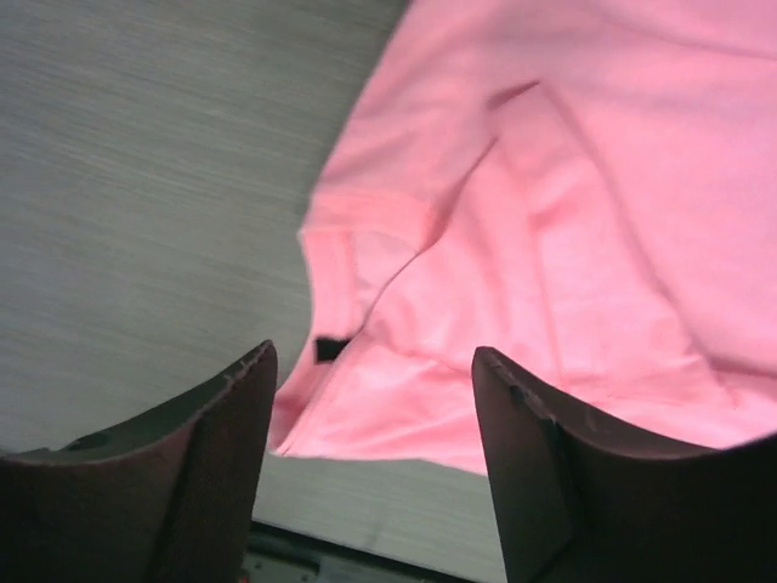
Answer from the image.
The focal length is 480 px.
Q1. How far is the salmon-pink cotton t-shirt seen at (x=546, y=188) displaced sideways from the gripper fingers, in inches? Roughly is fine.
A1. It's 3 in right.

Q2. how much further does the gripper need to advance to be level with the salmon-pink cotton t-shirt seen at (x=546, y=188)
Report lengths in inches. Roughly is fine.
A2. Roughly 4 in ahead of the tips.

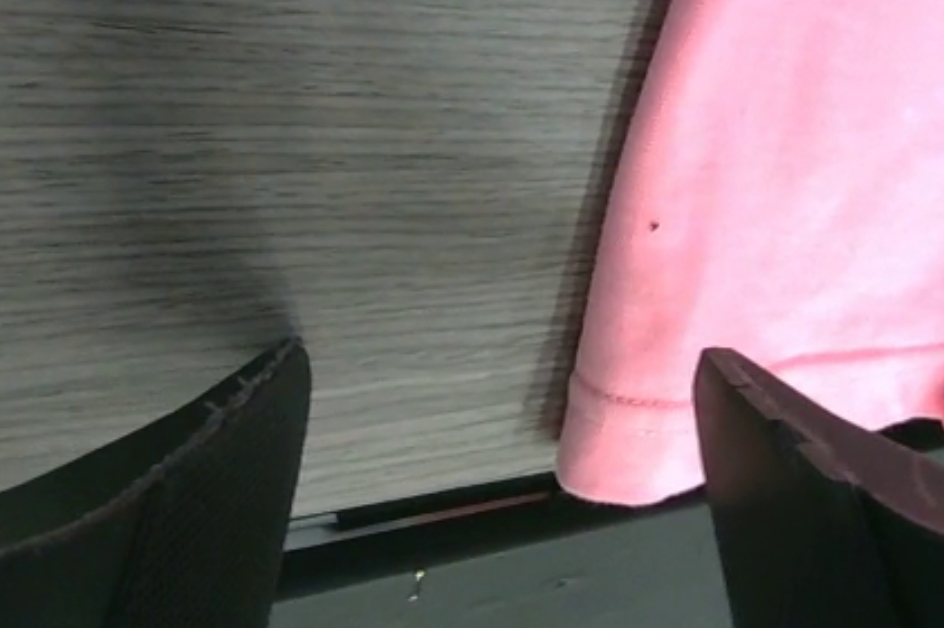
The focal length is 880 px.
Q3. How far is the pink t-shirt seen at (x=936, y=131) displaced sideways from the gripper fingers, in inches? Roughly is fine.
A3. It's 4 in right.

